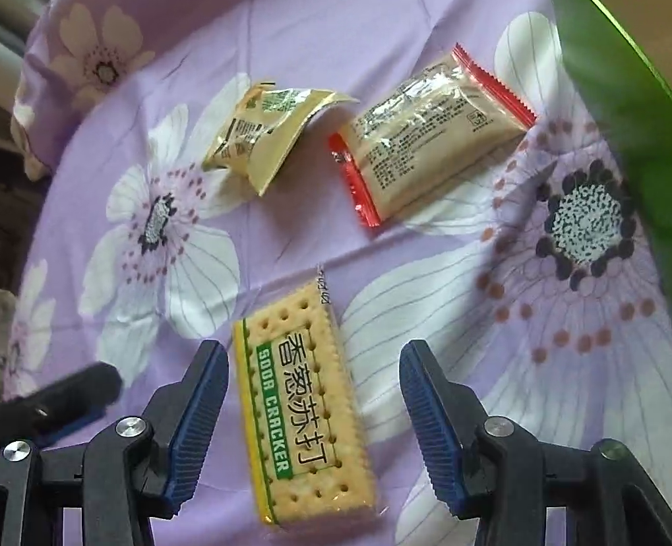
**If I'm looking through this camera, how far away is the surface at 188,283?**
Close to 25.5 cm.

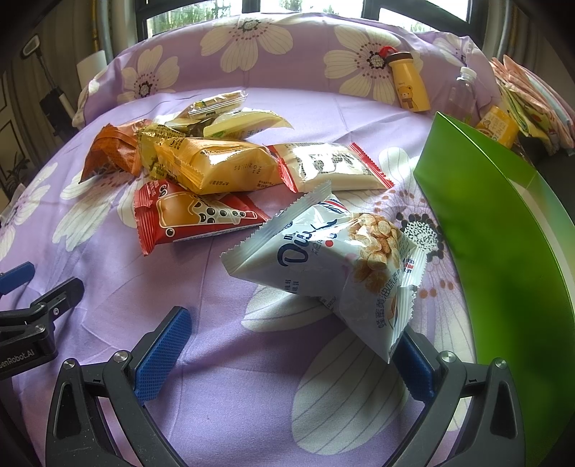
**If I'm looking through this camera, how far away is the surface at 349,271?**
Close to 7.8 cm.

